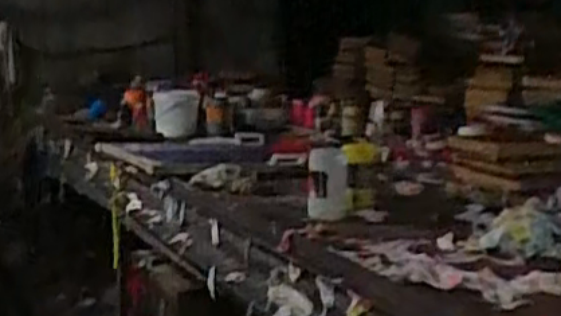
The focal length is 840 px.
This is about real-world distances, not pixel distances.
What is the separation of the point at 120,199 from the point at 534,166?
131.3cm

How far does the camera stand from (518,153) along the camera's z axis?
2156mm

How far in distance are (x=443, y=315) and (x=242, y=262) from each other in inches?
31.23

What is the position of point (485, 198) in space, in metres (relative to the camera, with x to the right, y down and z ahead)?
(0.496, 0.098, 2.050)

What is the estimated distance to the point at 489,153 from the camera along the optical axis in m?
2.219

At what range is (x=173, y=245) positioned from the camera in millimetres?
2345

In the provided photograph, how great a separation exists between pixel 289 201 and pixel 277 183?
0.317 ft

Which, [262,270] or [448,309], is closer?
[448,309]

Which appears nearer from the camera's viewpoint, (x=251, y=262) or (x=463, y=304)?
(x=463, y=304)

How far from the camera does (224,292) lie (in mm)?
1967

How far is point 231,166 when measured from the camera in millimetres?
2399

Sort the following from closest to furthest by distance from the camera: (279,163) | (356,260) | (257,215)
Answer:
(356,260) → (257,215) → (279,163)

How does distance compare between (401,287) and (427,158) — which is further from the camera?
(427,158)

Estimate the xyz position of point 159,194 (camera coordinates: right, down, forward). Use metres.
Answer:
(-0.337, 0.101, 2.331)

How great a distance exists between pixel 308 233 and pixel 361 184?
34.5 centimetres

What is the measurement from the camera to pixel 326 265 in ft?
5.212

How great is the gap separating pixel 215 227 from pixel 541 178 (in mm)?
817

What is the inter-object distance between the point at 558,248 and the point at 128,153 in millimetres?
1435

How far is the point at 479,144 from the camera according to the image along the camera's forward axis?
90.14 inches

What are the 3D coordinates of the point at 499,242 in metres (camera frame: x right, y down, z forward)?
(0.441, 0.170, 1.702)

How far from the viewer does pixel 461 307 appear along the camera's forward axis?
1.389 m

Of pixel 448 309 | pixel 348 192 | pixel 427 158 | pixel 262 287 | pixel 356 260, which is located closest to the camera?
pixel 448 309

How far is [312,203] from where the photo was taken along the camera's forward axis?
1961 millimetres
